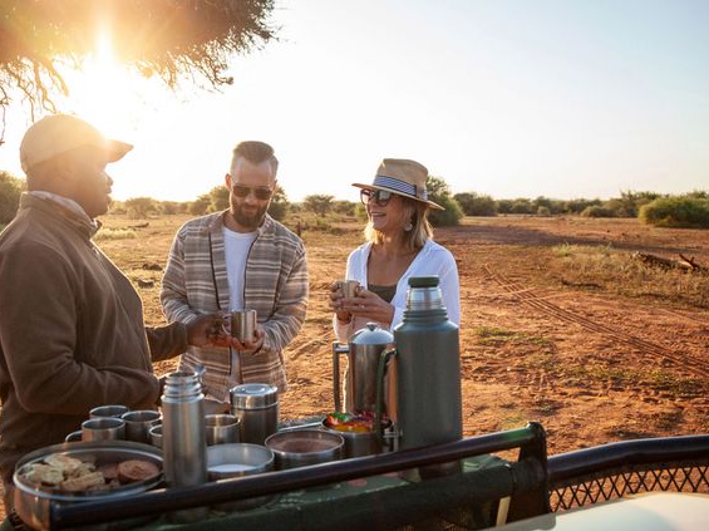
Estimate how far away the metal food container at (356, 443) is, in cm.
170.1
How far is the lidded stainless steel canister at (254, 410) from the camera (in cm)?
180.8
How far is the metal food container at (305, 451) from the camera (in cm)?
167.6
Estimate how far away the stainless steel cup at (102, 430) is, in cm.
169.0
